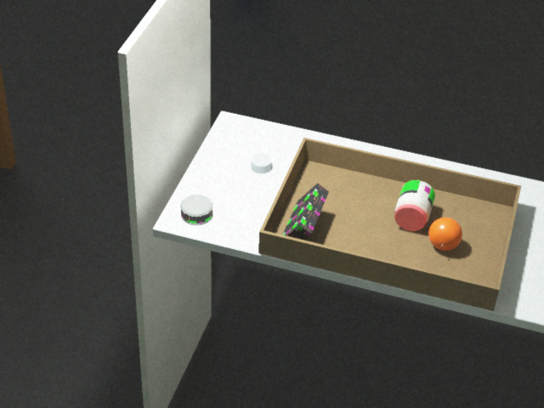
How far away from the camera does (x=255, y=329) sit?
3.756 meters

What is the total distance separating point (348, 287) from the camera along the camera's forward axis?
392.0 cm

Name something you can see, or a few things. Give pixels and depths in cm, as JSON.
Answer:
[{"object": "box", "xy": [306, 213], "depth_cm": 269.6}, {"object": "cap", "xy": [261, 163], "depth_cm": 294.5}]

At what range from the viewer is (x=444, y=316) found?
12.572 ft

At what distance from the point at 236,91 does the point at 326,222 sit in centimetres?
207.1

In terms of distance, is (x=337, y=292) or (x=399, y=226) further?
(x=337, y=292)

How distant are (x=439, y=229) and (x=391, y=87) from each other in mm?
2229

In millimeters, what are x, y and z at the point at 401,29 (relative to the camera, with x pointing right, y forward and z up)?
(628, 5213, 846)

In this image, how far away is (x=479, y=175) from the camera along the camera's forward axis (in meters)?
2.983

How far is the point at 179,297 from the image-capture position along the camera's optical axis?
3334 mm

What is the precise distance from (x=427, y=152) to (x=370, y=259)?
197.2 centimetres

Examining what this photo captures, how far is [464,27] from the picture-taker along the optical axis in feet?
17.206

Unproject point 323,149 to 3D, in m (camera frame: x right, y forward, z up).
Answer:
(0.141, 2.957, 0.151)

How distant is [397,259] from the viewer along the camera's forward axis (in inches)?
107.17

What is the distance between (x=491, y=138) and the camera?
460.5 cm

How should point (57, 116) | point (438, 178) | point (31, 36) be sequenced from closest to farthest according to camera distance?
1. point (438, 178)
2. point (57, 116)
3. point (31, 36)

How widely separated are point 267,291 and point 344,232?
1.149m

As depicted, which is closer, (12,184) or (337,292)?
(337,292)
